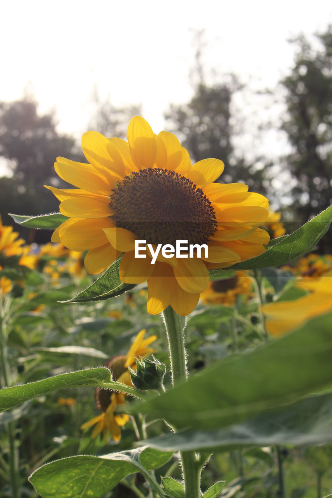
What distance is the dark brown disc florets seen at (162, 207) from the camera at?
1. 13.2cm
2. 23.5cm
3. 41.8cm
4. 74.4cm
3. 41.8cm
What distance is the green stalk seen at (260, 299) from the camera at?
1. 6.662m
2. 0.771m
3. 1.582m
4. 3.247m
2. 0.771m
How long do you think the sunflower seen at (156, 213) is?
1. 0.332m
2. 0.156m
2. 0.156m
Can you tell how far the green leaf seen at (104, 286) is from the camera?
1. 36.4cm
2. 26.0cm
1. 36.4cm
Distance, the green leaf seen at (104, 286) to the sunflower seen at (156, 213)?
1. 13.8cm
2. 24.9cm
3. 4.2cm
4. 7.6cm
4. 7.6cm
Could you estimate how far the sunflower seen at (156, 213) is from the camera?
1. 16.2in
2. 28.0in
1. 16.2in
